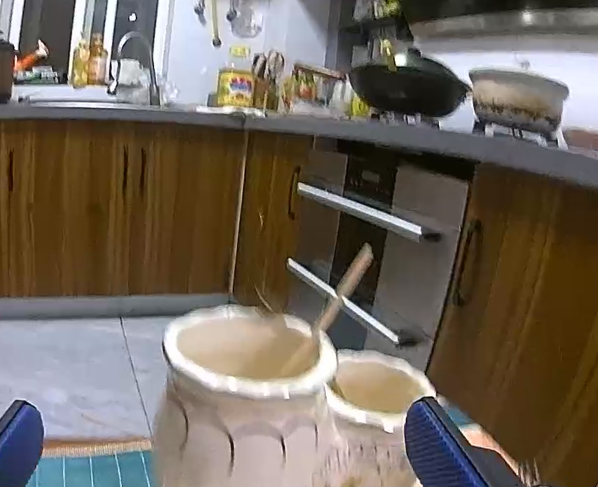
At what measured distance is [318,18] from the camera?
196.0cm

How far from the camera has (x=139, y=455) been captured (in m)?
0.283

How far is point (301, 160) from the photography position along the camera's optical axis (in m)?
1.279

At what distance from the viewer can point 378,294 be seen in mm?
962

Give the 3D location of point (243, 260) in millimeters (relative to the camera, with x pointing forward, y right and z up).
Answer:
(1667, -203, -62)

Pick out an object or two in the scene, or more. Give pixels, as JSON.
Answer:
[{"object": "wooden chopstick", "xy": [340, 300]}, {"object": "oven", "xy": [373, 255]}]

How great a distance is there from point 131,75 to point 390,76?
121.8cm

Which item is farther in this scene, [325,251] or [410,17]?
[410,17]

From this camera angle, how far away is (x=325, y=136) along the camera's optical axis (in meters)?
1.173

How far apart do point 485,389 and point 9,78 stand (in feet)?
5.732

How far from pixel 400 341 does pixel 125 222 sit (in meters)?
1.085

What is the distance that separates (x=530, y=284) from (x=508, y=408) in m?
0.197

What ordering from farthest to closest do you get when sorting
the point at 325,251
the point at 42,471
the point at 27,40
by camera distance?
the point at 27,40 → the point at 325,251 → the point at 42,471

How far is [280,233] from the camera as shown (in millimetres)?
1397

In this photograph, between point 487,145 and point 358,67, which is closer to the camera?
point 487,145

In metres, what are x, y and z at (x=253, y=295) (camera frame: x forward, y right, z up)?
(1.581, -0.159, -0.183)

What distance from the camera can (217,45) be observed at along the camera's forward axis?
2.013 metres

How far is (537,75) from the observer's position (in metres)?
0.830
